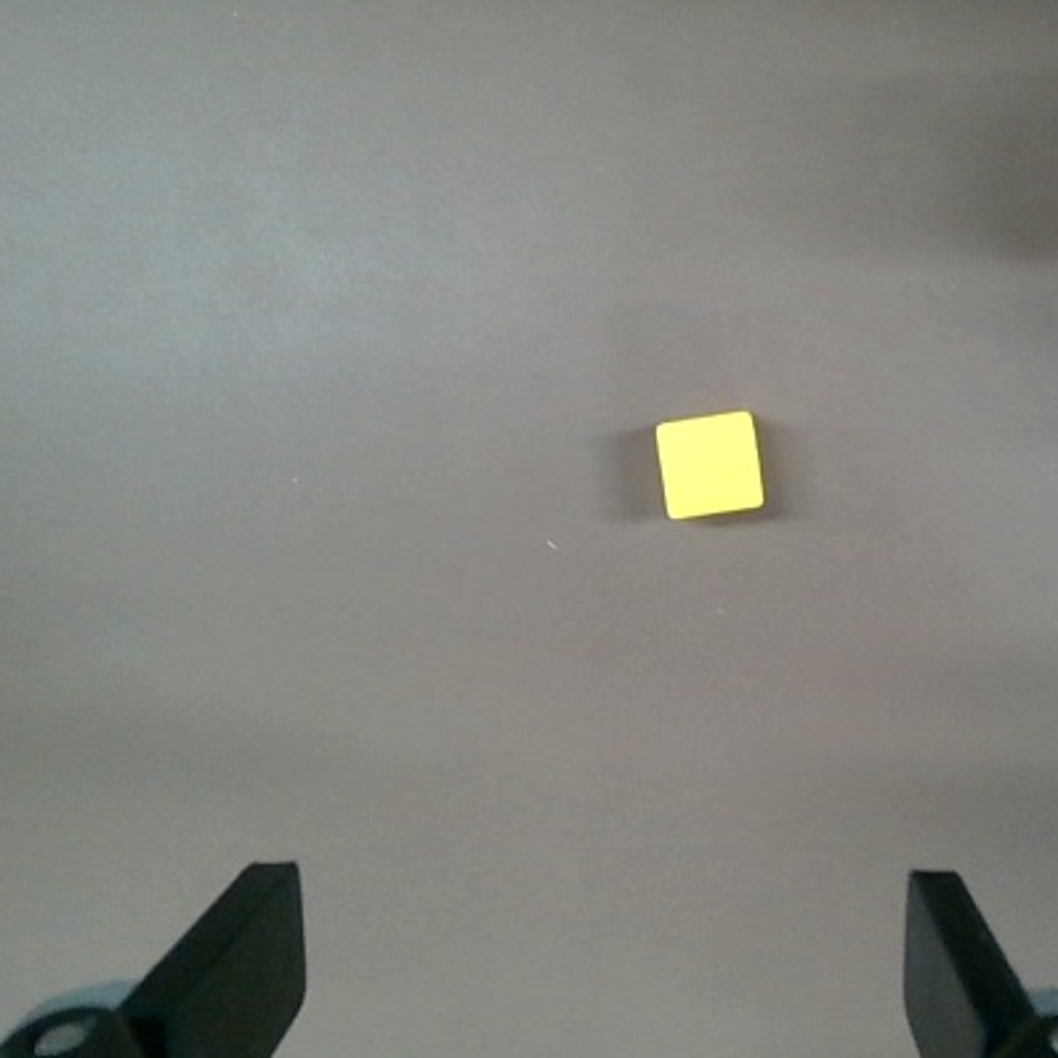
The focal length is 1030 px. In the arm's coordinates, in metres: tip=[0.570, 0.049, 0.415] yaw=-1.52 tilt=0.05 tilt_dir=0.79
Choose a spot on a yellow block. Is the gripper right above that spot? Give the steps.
Yellow block: at (708, 453)
Where the gripper would land: (681, 569)
Offset right in the image ~ 0.015 m
Offset up in the image ~ 0.066 m
Image right, in the arm's axes = (cos(yaw), sin(yaw)) = (cos(-1.52), sin(-1.52)) = (0.051, -0.999)
Image up, in the arm's axes = (-sin(yaw), cos(yaw)) = (0.999, 0.051)
Move = offset right * image right + offset up * image up = 0.015 * (0.051, -0.999) + 0.066 * (0.999, 0.051) = (0.067, -0.012) m
Target = tip + move = (0.570, 0.049) + (0.067, -0.012) = (0.637, 0.037) m
Length of the move = sqrt(0.067**2 + (-0.012)**2) = 0.068 m
Lined up (within 0.02 m)? 0.068 >= 0.02, so no
